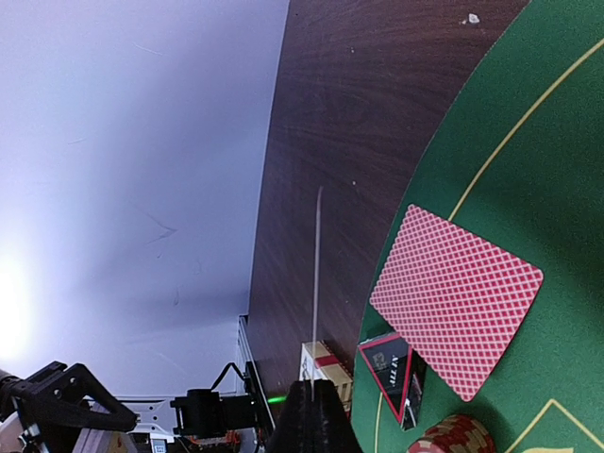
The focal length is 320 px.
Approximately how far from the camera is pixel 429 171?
0.156 metres

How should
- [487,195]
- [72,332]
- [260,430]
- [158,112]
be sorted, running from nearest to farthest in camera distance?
1. [487,195]
2. [158,112]
3. [260,430]
4. [72,332]

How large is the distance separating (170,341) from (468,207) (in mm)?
701

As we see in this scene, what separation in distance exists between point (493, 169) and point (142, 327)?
2.314ft

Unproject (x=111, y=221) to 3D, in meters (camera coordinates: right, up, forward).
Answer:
(-0.349, 0.005, 0.501)

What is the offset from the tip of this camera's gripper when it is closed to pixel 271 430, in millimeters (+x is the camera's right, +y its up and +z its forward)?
(-59, -281, 352)

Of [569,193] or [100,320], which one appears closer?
[569,193]

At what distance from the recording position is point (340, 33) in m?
0.251

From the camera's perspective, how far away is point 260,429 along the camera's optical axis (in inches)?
18.82

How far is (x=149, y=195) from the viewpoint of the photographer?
504mm

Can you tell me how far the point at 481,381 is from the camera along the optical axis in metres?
0.106

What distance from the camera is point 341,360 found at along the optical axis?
246 mm

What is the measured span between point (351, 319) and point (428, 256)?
0.341ft

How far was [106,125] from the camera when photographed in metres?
0.429

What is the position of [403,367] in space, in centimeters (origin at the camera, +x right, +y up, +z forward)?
(5.2, -7.7, 15.5)

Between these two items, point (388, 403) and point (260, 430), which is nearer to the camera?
point (388, 403)

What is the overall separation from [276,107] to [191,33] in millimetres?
186

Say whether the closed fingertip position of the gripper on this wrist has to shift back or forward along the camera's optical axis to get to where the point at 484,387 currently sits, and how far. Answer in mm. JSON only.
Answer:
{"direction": "forward", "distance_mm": 22}

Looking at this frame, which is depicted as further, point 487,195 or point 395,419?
point 395,419

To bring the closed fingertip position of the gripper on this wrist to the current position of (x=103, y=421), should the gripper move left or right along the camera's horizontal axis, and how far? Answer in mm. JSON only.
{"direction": "left", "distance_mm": 144}

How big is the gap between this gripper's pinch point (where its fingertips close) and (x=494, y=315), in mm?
78

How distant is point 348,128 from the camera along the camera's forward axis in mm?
242

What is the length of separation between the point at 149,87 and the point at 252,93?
6.52 inches

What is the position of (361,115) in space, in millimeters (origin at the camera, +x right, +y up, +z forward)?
(40, 79, 223)

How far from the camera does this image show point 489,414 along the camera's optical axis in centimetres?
10.9

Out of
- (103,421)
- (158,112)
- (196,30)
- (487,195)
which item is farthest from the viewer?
(158,112)

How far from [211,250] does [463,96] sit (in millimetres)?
528
